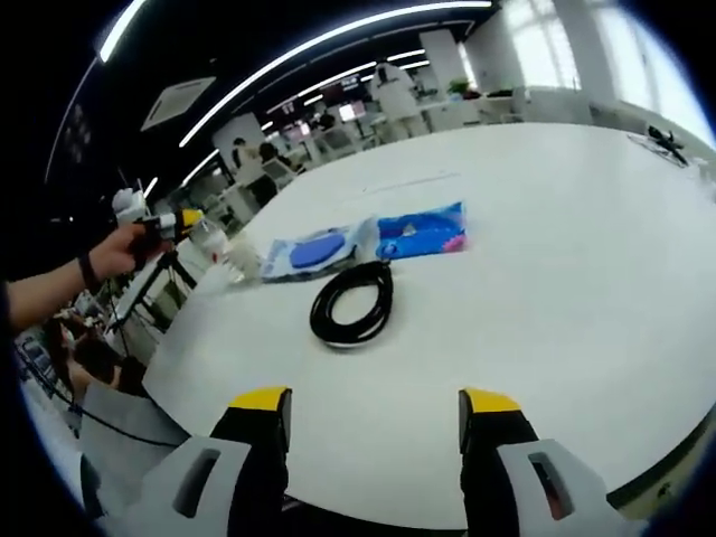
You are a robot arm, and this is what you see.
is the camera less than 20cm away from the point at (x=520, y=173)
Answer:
Nope.
